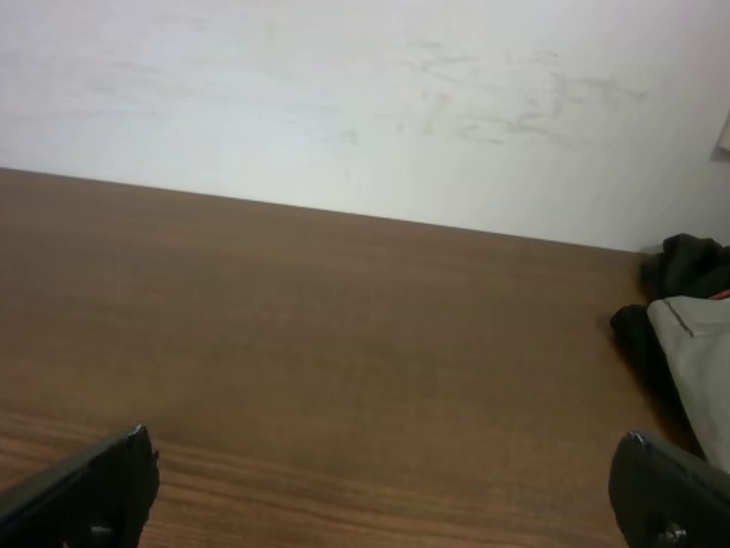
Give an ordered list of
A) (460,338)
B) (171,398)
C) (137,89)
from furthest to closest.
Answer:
1. (137,89)
2. (460,338)
3. (171,398)

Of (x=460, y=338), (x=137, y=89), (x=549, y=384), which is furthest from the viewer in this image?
(x=137, y=89)

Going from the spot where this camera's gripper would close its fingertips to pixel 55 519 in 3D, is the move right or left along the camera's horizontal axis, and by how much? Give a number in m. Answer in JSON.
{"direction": "left", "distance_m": 0.046}

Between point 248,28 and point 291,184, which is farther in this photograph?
point 291,184

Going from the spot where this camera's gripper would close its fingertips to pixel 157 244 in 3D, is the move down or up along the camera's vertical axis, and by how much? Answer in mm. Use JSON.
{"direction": "up", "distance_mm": 65}

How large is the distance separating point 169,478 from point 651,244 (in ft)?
1.957

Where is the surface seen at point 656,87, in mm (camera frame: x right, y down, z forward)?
(321, -205, 526)

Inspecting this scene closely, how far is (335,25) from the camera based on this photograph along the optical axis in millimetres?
535

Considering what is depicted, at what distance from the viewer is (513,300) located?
484mm

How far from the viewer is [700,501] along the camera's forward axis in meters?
0.068

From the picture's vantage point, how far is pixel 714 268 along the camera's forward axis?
0.532 meters

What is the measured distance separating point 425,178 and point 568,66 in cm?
19.9

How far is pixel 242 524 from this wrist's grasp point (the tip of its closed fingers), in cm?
20.5

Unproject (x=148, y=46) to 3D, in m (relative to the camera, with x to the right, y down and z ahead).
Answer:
(-0.246, -0.259, 0.566)

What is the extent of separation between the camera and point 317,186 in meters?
0.623

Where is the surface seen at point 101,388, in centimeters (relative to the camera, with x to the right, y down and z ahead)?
(-17.8, 7.8, 33.8)

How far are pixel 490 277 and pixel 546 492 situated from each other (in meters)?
0.262

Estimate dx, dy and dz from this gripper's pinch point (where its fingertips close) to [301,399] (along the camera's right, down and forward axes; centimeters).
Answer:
(-4.7, 5.2, 24.9)

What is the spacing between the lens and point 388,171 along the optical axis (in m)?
0.603

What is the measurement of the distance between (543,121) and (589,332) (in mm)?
254

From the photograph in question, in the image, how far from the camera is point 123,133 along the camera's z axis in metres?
0.617

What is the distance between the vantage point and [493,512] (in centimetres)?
27.9

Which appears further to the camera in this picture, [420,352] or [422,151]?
[422,151]

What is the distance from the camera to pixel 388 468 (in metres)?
0.299

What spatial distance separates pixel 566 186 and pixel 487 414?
13.97 inches

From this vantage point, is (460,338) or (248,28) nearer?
(460,338)

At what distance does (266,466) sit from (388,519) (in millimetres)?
78
